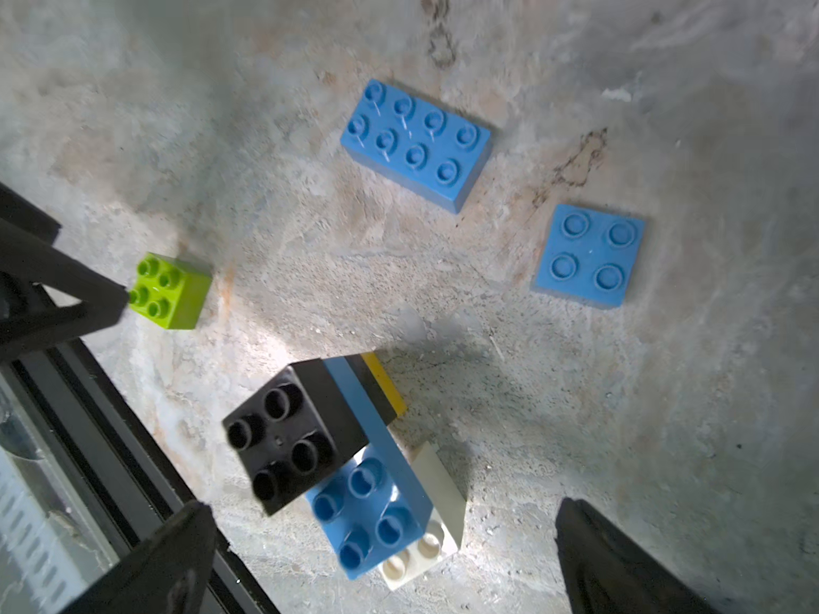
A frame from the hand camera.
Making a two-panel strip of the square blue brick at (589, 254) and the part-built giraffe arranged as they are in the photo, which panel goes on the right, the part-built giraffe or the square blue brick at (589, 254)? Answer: the square blue brick
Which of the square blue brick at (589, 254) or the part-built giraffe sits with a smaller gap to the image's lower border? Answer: the part-built giraffe
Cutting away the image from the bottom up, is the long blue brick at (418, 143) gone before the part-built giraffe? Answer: no
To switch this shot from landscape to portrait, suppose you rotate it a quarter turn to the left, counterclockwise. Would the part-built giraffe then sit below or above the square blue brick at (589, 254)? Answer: below
